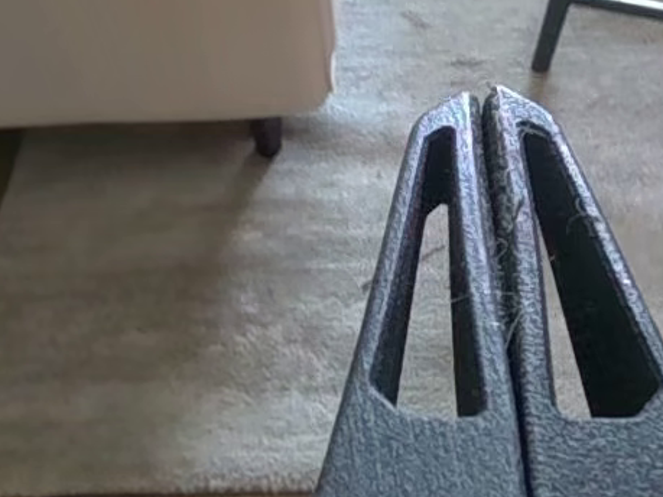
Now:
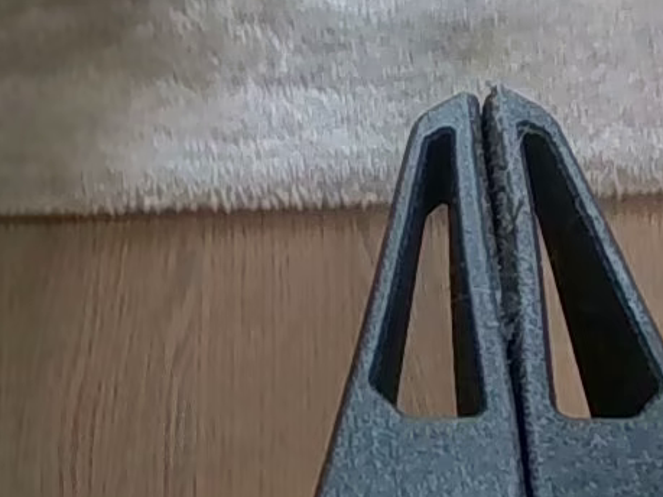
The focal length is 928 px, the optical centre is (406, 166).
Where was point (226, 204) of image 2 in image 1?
[273, 486]
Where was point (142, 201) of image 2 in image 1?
[208, 483]
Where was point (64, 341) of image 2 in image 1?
out of view
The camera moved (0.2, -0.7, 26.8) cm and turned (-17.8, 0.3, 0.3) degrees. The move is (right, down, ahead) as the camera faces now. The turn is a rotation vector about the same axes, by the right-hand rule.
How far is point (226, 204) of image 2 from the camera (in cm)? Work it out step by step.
Match in image 1: (273, 486)
Lens distortion: small
Corrected for the turn = (273, 486) rotated by (17.8, -0.3, -0.3) degrees = (276, 187)
Shift in x = 276 - 226 = 50 px
Pixels from centre = 276 - 406 = -130 px
Depth = (focal length * move right - pixels from centre * move ahead) / shift = (928 * 0.2 - (-130) * 26.8) / 50 = (185.6 - (-3484)) / 50 = 3669.6 / 50 = 73.4 cm
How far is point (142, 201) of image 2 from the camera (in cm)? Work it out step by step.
Match in image 1: (208, 483)
Lens distortion: small
Corrected for the turn = (208, 483) rotated by (17.8, -0.3, -0.3) degrees = (215, 184)
Shift in x = 215 - 142 = 73 px
Pixels from centre = 215 - 406 = -191 px
Depth = (focal length * move right - pixels from centre * move ahead) / shift = (928 * 0.2 - (-191) * 26.8) / 73 = (185.6 - (-5118.8)) / 73 = 5304.4 / 73 = 72.7 cm
